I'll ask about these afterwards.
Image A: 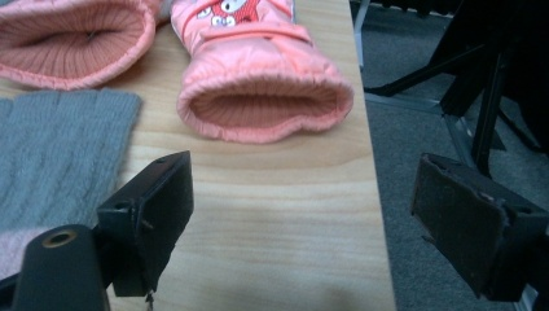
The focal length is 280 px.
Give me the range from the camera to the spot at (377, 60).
The range from the camera to the spot at (377, 60) is 144.9 cm.
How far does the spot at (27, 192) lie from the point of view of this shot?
The range from the camera to the spot at (27, 192) is 12.0 cm.
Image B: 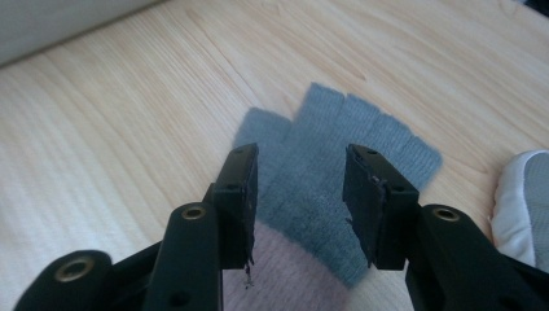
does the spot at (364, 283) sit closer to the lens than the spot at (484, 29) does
yes
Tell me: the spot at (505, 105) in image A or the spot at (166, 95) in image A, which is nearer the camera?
Measured from the camera, the closer of the spot at (505, 105) in image A and the spot at (166, 95) in image A is the spot at (166, 95) in image A.
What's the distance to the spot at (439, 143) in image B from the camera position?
Along the camera's viewing axis, the spot at (439, 143) in image B is 18.3 cm out.
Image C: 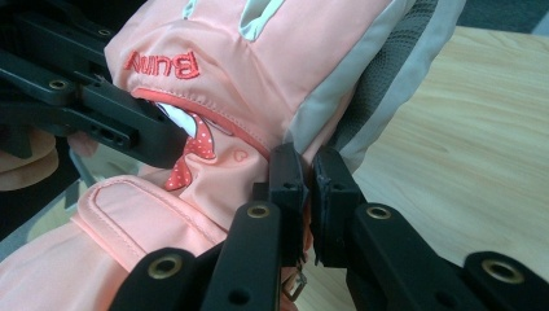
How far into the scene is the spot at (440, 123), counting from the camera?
The camera sees the spot at (440, 123) at a depth of 29.4 cm.
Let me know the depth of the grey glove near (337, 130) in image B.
Relative to the camera, the grey glove near (337, 130) in image B sits at a depth of 17.3 cm.
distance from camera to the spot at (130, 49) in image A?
The spot at (130, 49) in image A lies at roughly 18.0 cm from the camera.
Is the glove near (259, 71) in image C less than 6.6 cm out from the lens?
no
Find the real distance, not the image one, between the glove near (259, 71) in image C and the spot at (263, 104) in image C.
The 3D distance between the glove near (259, 71) in image C and the spot at (263, 104) in image C comes to 1.1 cm.
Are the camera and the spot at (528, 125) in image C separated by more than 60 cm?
no
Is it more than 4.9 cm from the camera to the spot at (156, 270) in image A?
yes
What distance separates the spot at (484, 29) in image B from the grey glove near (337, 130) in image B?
The straight-line distance between the spot at (484, 29) in image B and the grey glove near (337, 130) in image B is 18.4 cm.
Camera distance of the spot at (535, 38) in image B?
The distance between the camera and the spot at (535, 38) in image B comes out to 23.9 cm.
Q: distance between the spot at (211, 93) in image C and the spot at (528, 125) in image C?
The distance of the spot at (211, 93) in image C from the spot at (528, 125) in image C is about 30.8 cm.
